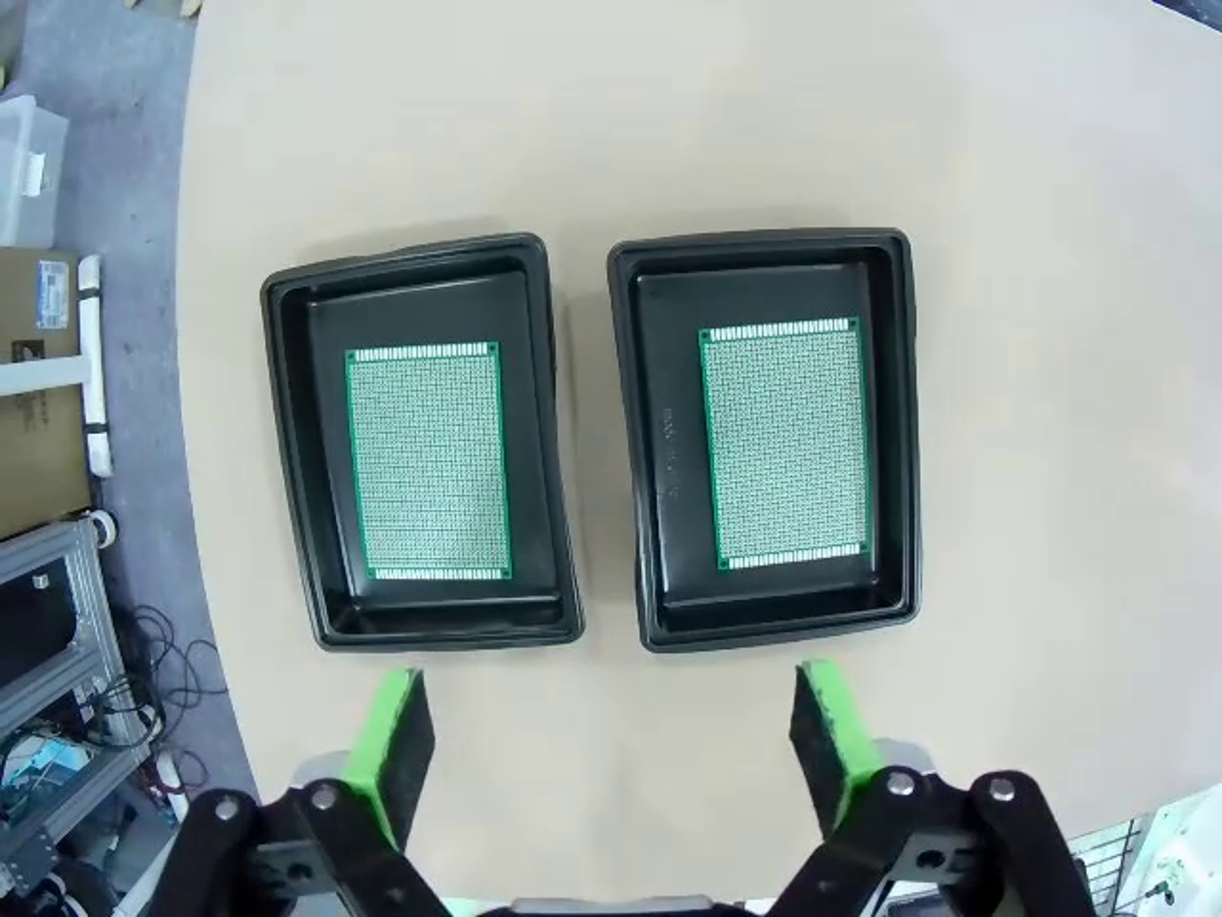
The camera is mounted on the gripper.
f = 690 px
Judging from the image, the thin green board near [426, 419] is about 11.9 cm long.
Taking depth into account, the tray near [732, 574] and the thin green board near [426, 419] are 17.0 cm apart.
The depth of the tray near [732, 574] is 34.1 cm.
